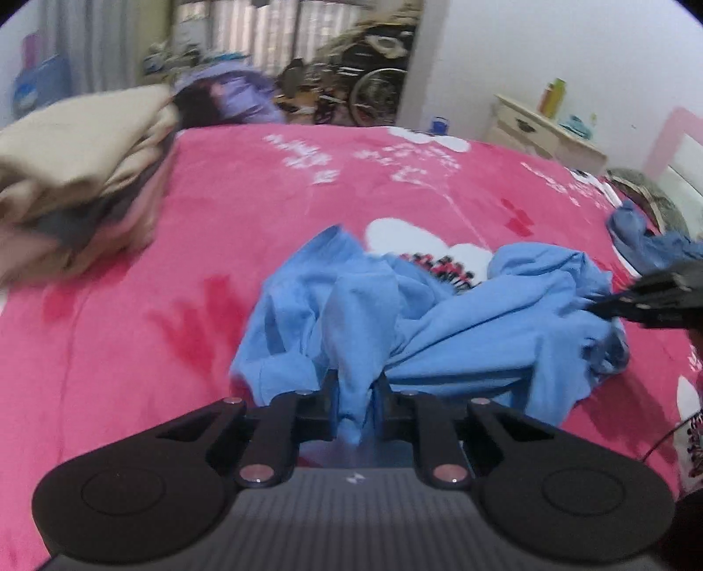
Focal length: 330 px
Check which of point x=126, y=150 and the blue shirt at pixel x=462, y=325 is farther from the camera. Point x=126, y=150
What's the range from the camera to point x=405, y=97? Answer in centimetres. 157.0 cm
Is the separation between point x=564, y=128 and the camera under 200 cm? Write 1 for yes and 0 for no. 1
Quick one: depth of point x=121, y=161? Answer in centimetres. 22.7 cm
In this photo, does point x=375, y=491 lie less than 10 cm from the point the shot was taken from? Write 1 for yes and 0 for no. 1
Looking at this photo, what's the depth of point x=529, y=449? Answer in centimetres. 6.2 cm
